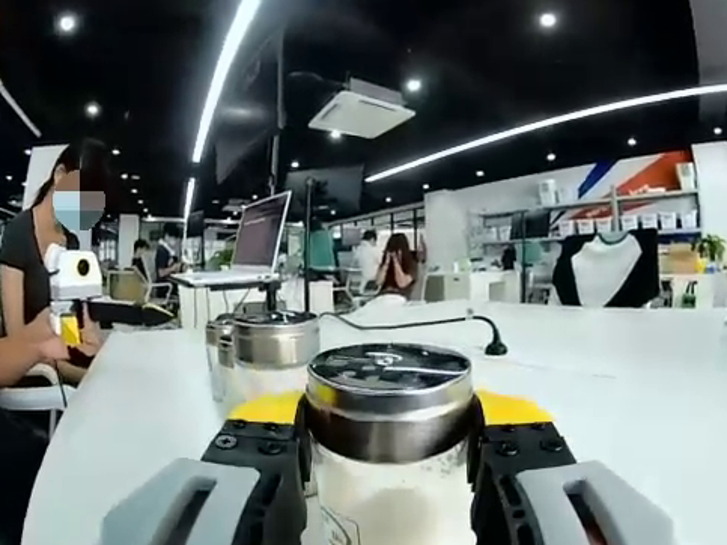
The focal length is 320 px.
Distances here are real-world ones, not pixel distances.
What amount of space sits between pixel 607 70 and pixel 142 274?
585.4 centimetres

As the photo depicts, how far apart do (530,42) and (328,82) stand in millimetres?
2071

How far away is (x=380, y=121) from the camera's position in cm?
328.1

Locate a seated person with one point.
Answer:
(20, 253)

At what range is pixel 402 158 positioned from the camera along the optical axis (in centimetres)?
516.5

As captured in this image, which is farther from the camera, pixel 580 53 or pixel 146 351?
pixel 580 53

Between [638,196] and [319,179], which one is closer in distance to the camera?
[319,179]

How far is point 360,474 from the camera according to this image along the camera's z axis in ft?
0.275

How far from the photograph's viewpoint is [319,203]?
2.139 metres

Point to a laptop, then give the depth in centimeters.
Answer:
[259,240], 95.8 centimeters

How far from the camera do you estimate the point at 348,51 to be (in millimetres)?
2604

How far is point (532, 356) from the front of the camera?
442 mm

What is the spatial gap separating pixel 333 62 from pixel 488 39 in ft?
5.210

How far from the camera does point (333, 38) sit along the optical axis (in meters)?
2.402

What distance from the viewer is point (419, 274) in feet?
8.856

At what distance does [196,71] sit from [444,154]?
3548mm

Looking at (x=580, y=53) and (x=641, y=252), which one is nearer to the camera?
(x=641, y=252)

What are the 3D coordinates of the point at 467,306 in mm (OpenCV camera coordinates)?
(342, 115, 1015)

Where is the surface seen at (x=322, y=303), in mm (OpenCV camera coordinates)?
(-302, 229, 2345)
